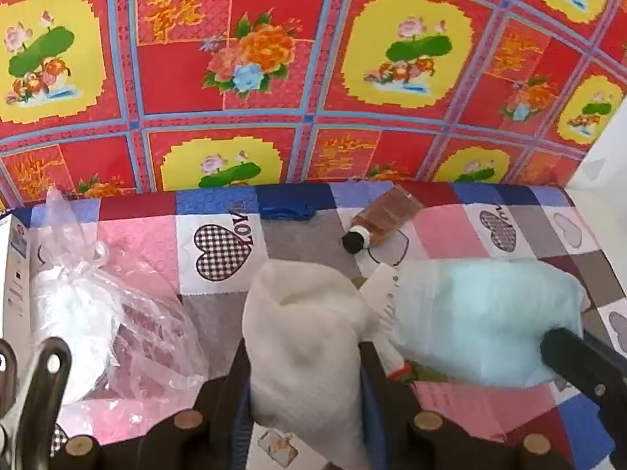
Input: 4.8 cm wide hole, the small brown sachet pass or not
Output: Yes
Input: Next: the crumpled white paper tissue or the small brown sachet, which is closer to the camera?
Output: The crumpled white paper tissue
